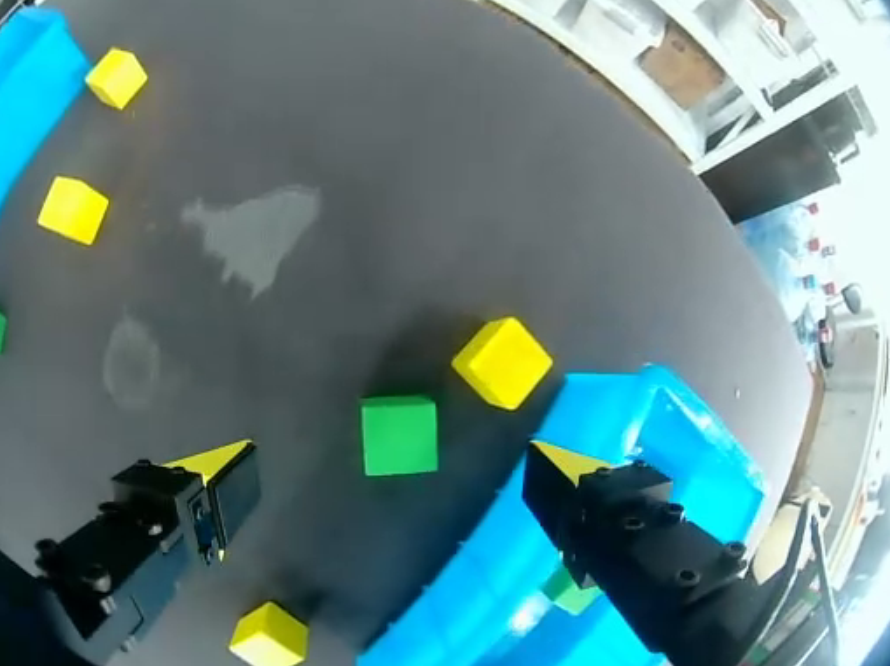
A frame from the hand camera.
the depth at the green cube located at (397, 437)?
139mm
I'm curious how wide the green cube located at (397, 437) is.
29mm
